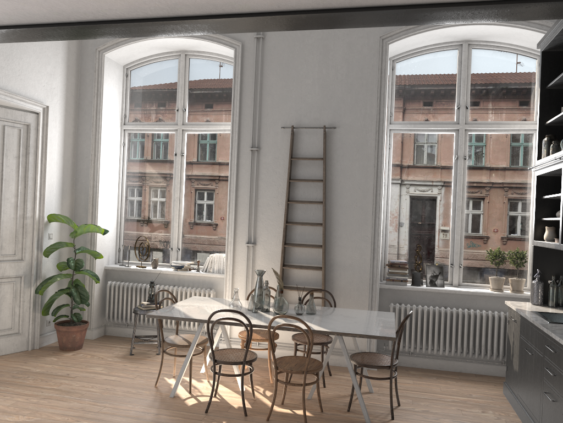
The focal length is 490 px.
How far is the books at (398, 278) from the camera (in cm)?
588.2
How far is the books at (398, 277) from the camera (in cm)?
589.5
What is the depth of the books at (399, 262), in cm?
590.2
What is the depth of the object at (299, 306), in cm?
469.1
